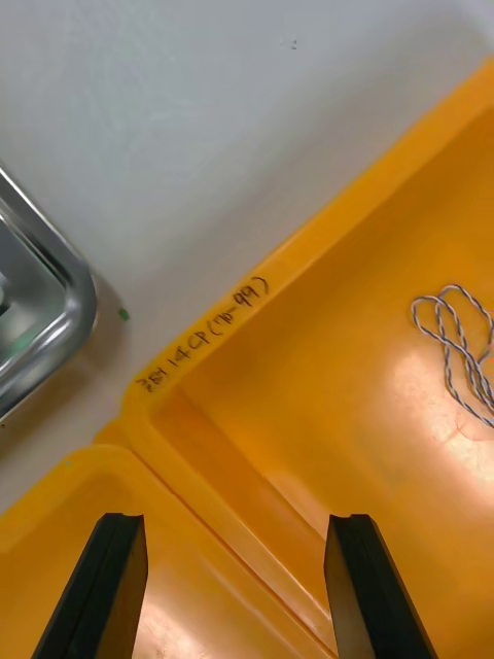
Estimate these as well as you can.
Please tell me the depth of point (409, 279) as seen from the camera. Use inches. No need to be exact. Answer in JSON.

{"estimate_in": 10}

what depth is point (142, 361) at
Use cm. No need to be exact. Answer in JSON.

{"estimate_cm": 26}

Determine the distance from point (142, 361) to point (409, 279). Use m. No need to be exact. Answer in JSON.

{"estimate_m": 0.18}

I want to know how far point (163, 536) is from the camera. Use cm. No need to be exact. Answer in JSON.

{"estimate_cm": 27}

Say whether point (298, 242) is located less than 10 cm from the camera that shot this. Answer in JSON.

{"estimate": false}

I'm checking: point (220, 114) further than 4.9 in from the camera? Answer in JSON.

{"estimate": true}

